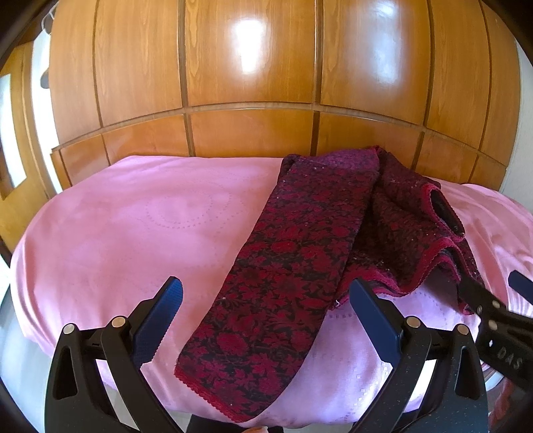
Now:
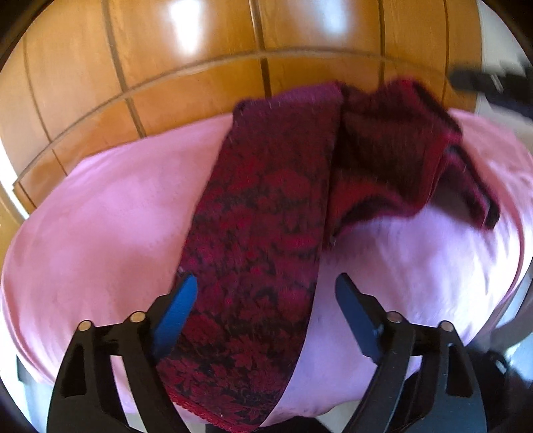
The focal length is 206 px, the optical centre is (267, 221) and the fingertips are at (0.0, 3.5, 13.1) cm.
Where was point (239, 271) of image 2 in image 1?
[269, 312]
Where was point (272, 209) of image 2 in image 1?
[301, 275]
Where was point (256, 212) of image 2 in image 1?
[290, 273]
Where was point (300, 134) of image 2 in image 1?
[335, 208]
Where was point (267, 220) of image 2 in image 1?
[296, 282]
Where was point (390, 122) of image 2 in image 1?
[407, 217]
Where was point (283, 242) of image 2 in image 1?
[304, 300]
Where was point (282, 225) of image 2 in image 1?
[306, 288]
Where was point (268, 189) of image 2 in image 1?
[302, 258]
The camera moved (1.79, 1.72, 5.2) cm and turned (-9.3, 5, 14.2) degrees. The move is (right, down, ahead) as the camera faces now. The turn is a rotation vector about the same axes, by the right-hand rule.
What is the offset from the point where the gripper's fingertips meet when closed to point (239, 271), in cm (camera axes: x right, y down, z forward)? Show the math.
In image 1: (269, 312)
Lens distortion: too large to triangulate
Depth ~ 13.1 cm
Right of the camera = (x - centre x) * depth / focal length = (239 - 267) * 13.1 / 206 = -1.8 cm
Down from the camera = (y - centre y) * depth / focal length = (271 - 221) * 13.1 / 206 = 3.2 cm
Offset = (right, down, depth) - fingertips = (-1.8, 3.2, 13.1) - (0.0, 3.5, 13.1) = (-1.8, -0.3, 0.0) cm
Is that point where the fingertips would close? yes
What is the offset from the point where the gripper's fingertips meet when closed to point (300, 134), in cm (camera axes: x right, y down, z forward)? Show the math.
In image 1: (335, 208)
Lens distortion: too large to triangulate
Depth ~ 22.7 cm
Right of the camera ~ 3.9 cm
Down from the camera ~ -10.4 cm
Offset = (right, down, depth) - fingertips = (3.9, -10.4, 22.7) - (0.0, 3.5, 13.1) = (3.9, -13.9, 9.6) cm
Is that point where the fingertips would close? no
